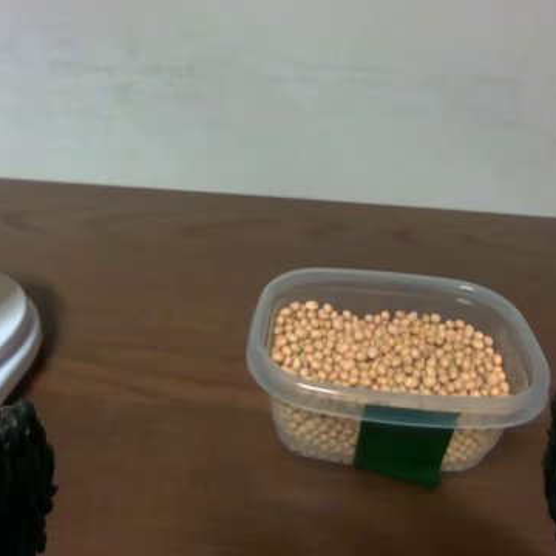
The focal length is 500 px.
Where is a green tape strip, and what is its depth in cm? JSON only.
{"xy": [397, 448], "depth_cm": 26.7}
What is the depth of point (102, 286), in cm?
44.5
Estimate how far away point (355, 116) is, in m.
0.567
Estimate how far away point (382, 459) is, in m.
0.278
